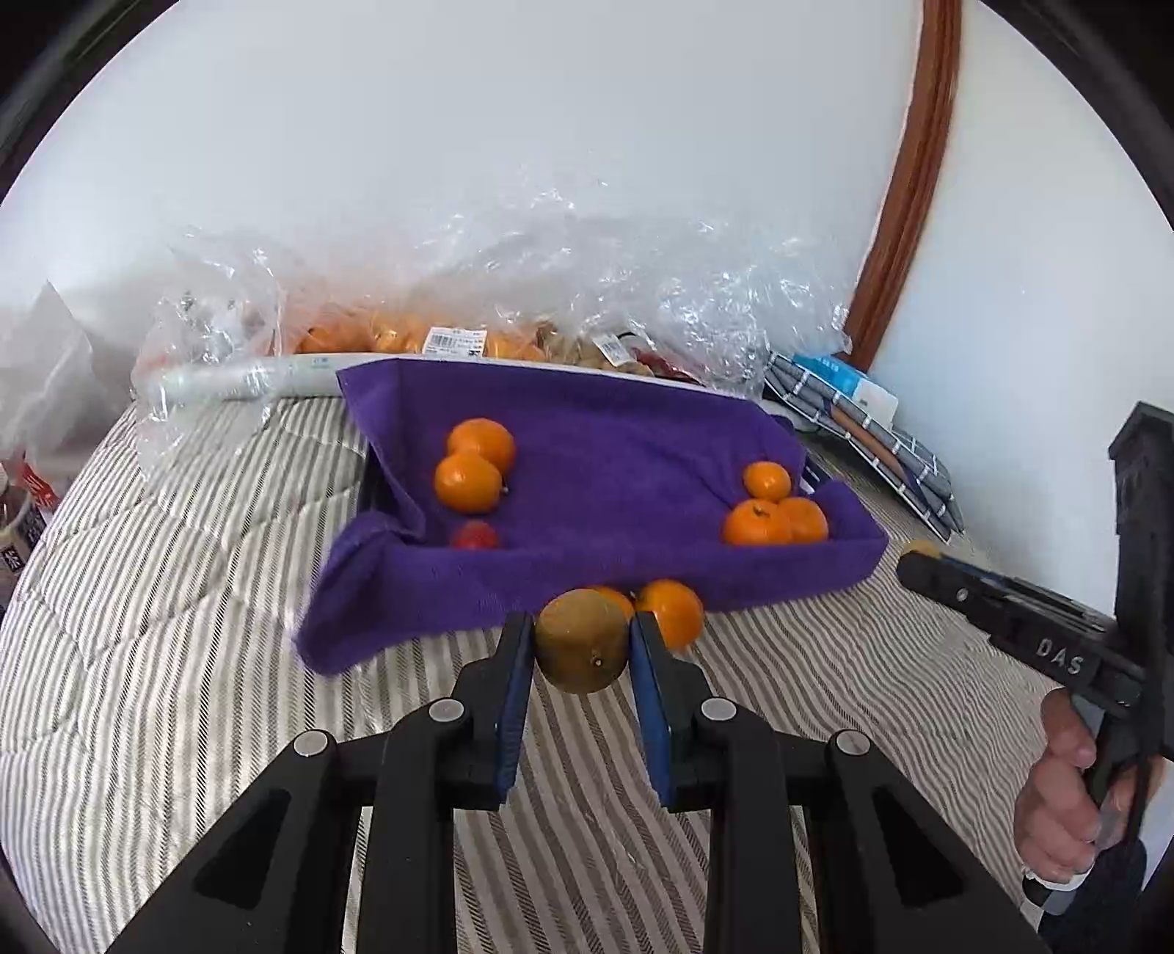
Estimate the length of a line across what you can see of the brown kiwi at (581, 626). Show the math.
True size ≈ 2.8 cm
Opposite edges: (581, 589), (581, 694)
Apparent size = 694 − 589 = 105 px
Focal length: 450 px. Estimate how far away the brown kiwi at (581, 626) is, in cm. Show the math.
Distance from the camera = focal length × true size ÷ apparent size = 450 × 2.8 ÷ 105 = 12.0 cm
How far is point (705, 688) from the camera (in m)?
0.086
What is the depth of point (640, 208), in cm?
43.7
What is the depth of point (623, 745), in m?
0.160
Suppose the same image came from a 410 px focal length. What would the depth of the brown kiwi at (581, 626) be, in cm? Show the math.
Distance from the camera = focal length × true size ÷ apparent size = 410 × 2.8 ÷ 105 = 10.9 cm
